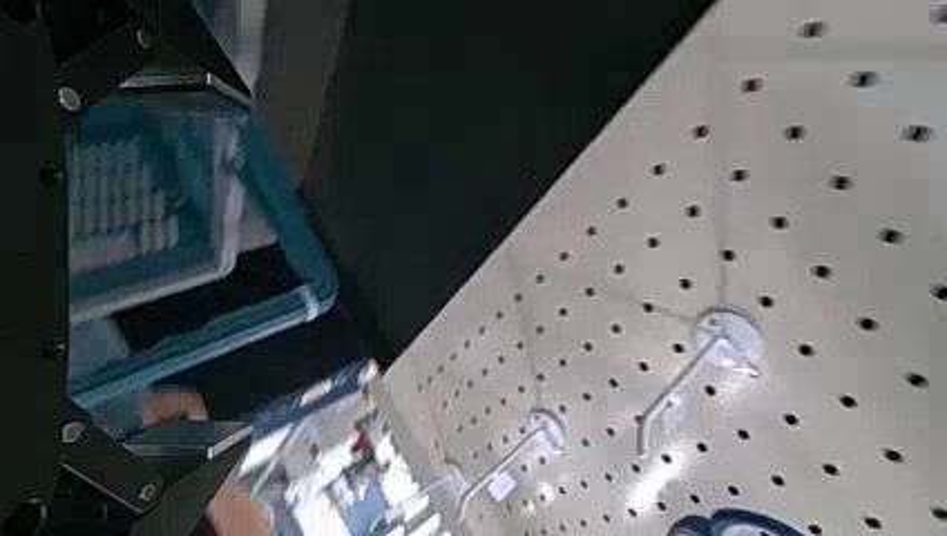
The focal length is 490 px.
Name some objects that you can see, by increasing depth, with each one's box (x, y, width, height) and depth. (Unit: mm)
- white pegboard hook: [637, 310, 127, 148]; 256 mm
- white pegboard hook: [458, 409, 107, 114]; 382 mm

